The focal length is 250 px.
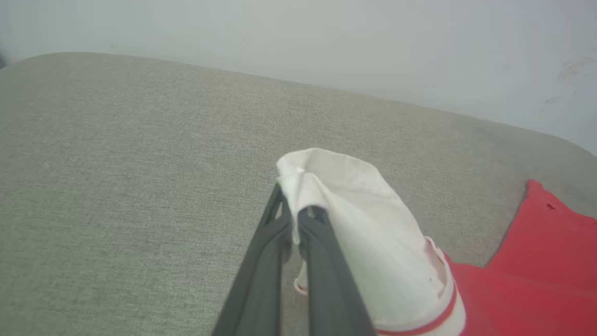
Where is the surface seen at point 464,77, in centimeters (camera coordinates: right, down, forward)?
(41.5, -22.8, 60.5)

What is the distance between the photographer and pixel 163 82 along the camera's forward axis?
1.118ft

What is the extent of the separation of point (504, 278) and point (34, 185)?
39.5cm

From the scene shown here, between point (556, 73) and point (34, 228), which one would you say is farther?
point (556, 73)

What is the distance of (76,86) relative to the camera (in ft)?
0.99

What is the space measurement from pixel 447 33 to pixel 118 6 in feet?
2.27

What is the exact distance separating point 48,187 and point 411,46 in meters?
0.65

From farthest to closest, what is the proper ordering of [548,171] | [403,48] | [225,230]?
1. [403,48]
2. [548,171]
3. [225,230]

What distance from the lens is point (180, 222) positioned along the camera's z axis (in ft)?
0.64

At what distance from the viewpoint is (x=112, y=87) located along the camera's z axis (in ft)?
1.02

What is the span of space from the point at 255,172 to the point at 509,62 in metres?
0.70

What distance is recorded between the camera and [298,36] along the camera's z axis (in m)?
0.54

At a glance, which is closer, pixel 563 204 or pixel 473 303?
pixel 473 303

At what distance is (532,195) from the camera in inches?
11.71

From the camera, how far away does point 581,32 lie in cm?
52.6

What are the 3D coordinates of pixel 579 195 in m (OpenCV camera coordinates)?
(0.406, 0.040, 0.332)

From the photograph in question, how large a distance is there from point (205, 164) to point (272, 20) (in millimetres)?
411

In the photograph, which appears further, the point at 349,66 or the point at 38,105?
the point at 349,66

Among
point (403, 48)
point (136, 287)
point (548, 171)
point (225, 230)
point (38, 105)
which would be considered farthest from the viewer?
point (403, 48)

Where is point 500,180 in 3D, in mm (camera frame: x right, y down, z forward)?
(261, 17, 311)

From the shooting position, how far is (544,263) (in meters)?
0.23

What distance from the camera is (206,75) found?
0.39m

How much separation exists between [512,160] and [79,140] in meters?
0.54
